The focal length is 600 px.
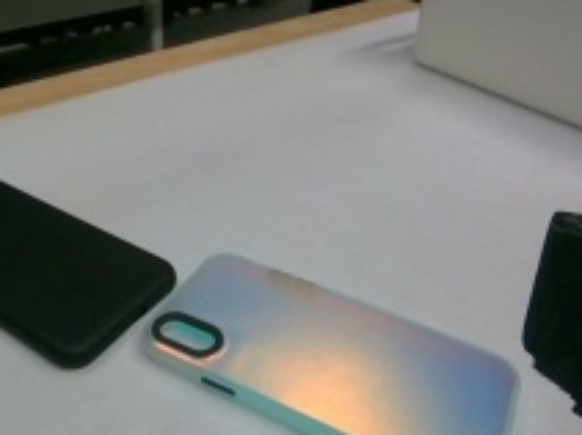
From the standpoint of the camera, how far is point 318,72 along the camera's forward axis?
1.748ft

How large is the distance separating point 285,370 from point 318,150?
0.667 feet

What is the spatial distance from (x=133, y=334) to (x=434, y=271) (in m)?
0.157

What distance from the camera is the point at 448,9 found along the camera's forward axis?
0.512 meters

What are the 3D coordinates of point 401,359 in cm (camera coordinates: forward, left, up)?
(26.4, -4.5, -5.9)

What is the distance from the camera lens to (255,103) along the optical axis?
0.476m

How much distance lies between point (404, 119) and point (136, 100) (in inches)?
8.10

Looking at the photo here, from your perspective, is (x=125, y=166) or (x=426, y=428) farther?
(x=125, y=166)

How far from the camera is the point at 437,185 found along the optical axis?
0.396 metres

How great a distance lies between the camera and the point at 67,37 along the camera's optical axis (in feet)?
7.098

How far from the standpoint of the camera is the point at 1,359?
0.244 m

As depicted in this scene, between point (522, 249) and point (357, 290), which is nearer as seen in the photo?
point (357, 290)

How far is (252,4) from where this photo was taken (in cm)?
271.7

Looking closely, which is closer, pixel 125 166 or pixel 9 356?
pixel 9 356

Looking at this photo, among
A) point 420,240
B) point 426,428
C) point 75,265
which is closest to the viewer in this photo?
point 426,428

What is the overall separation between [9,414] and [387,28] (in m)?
0.536

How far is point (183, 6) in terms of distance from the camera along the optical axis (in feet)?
8.167

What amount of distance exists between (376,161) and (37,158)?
0.745 feet

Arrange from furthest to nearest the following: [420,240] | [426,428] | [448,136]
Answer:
[448,136]
[420,240]
[426,428]

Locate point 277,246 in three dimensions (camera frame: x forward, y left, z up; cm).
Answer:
(33.0, 0.9, -1.6)

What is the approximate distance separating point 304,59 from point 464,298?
0.317 metres

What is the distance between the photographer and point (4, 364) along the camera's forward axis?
243 millimetres

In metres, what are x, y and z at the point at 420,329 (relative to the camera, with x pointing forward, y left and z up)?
(0.278, -0.055, -0.049)
